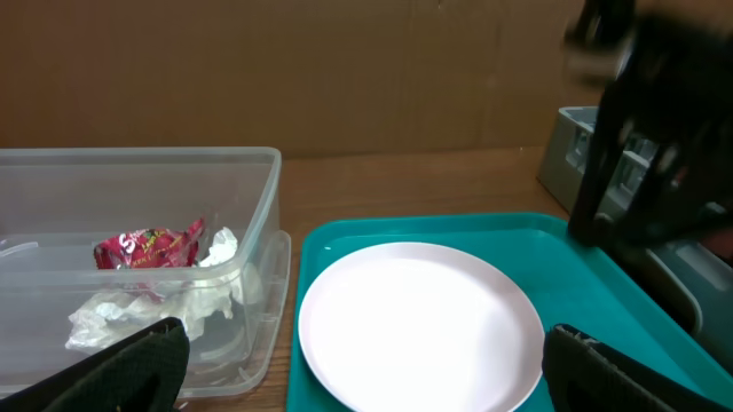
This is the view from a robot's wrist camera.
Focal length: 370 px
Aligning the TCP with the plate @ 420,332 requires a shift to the right.
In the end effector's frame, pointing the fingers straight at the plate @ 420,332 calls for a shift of 43 mm to the right and 147 mm down.
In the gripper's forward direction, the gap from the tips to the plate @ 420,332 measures 151 mm.
